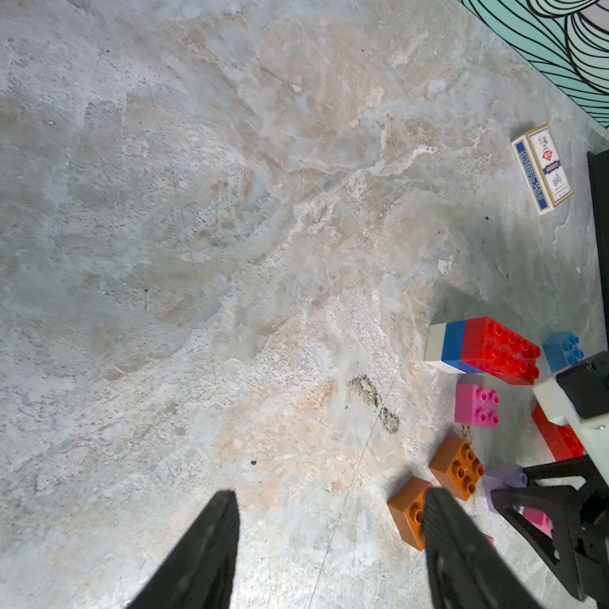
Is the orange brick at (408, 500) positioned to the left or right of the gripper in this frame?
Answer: right
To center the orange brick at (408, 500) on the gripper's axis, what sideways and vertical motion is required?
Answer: Right 58 millimetres / down 141 millimetres
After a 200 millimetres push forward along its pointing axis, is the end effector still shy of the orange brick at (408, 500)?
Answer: No
